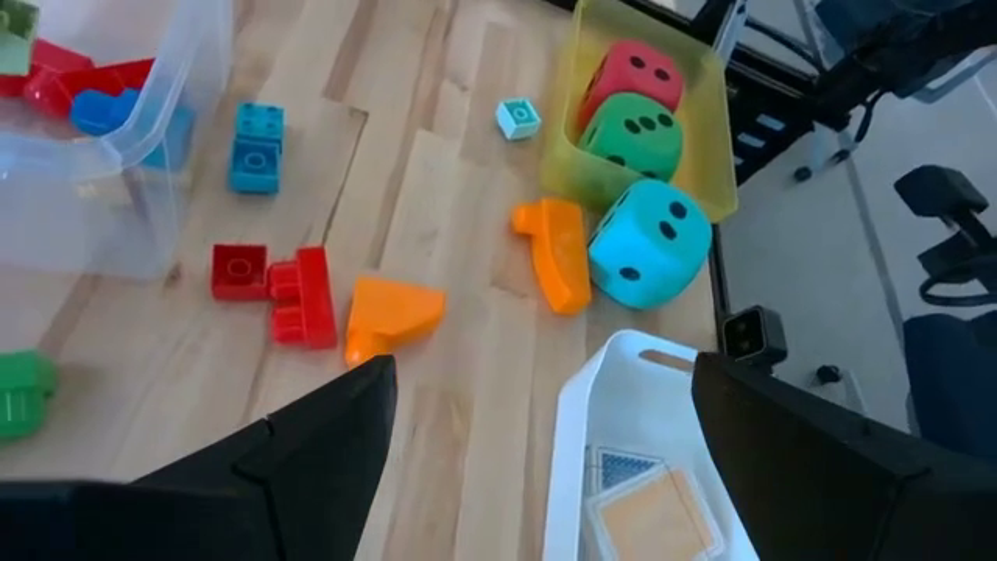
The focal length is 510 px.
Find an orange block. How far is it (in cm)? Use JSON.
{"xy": [549, 218], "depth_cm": 42.8}
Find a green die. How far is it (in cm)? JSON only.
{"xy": [631, 134], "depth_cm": 43.8}
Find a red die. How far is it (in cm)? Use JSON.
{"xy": [639, 70], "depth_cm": 48.3}
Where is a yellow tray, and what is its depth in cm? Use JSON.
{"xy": [580, 176], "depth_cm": 45.4}
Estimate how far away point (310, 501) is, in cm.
7.0
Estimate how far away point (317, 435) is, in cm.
7.1
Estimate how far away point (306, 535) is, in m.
0.069
